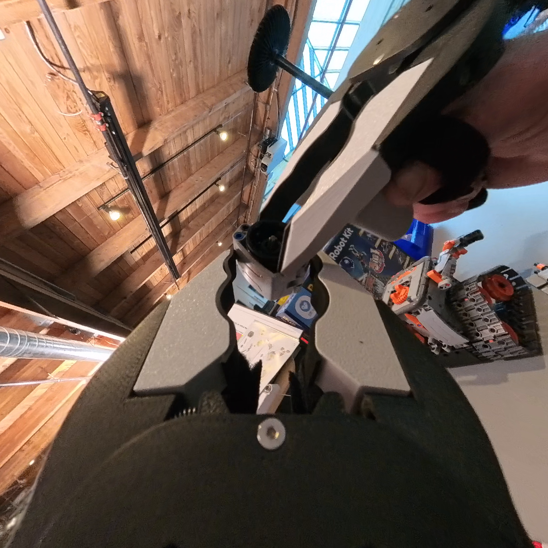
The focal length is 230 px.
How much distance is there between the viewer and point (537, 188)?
1.302 ft

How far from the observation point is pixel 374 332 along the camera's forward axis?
78mm

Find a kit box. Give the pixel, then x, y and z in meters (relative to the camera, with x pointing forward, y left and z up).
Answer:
(364, 258), at (0.522, -0.207, 0.036)

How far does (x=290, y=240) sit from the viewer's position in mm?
109

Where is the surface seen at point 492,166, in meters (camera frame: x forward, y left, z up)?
(0.139, -0.132, 0.065)

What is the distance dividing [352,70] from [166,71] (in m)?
3.48

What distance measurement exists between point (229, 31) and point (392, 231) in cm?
425.0

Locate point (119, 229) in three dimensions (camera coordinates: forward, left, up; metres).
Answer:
(3.456, 2.319, 0.663)

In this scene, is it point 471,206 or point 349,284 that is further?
point 471,206

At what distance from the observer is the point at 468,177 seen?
10.3 centimetres

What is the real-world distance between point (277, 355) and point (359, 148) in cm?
36.5

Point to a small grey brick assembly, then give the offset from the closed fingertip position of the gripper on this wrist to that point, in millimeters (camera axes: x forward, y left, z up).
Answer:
(255, 275), offset (-21, 11, -17)

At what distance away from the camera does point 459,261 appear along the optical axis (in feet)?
1.49

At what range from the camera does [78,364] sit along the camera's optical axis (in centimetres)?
453.7

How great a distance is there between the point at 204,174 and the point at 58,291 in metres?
2.83

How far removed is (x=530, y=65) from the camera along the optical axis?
0.291 ft

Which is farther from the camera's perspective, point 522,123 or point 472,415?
point 522,123

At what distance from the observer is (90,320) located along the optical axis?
10.024 feet

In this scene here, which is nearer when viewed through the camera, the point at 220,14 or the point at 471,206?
the point at 471,206
